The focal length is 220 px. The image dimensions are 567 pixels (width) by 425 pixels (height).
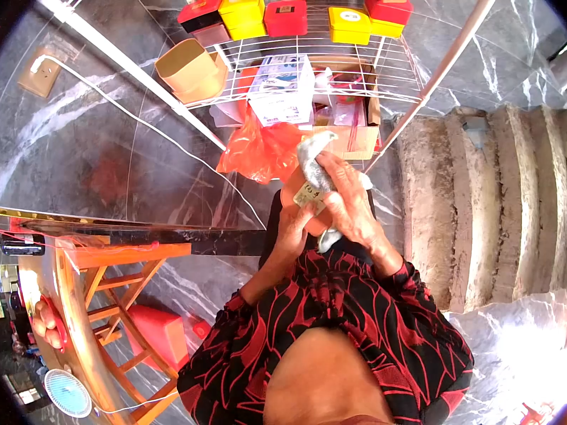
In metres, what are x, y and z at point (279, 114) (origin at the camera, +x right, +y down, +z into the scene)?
(-0.010, -0.242, 0.501)

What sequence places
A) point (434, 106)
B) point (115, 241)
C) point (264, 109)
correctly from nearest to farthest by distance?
point (264, 109) < point (434, 106) < point (115, 241)

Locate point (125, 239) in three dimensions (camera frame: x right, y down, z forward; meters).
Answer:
(-1.200, 0.203, 1.323)

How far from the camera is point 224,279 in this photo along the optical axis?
46.18 inches

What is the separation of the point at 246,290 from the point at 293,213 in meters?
0.172

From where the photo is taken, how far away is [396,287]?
353mm

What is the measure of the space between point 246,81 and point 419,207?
1.036 meters

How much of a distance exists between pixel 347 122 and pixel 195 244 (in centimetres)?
112.7

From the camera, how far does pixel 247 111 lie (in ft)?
1.594

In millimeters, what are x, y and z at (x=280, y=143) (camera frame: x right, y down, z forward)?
(-9, -170, 523)

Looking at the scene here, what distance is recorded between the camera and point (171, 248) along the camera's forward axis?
1010 millimetres

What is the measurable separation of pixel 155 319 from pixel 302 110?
1423 mm

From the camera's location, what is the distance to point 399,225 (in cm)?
110.0

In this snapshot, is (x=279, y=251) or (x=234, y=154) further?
(x=234, y=154)

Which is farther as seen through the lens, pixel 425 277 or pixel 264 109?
pixel 425 277

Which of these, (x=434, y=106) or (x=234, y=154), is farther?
(x=434, y=106)

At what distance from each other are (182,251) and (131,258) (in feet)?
1.280

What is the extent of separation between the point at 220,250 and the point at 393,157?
117.0 centimetres

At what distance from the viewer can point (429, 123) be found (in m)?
1.023

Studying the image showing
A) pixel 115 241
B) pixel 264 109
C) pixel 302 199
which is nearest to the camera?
pixel 302 199

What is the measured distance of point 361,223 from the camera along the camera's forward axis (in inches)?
11.70

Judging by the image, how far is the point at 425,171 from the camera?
101.5cm

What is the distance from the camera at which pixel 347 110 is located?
0.587m
